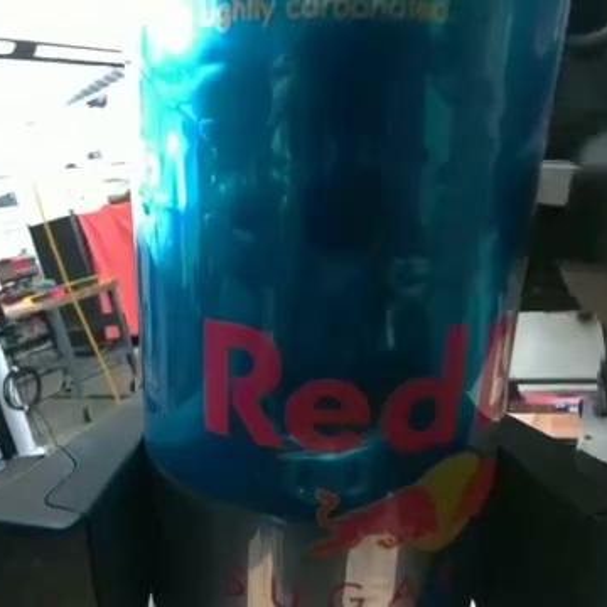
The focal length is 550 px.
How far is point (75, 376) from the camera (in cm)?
451.6
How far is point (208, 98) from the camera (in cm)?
6.1
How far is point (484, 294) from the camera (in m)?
0.066
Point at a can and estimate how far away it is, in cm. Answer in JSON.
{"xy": [344, 115], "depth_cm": 5.8}
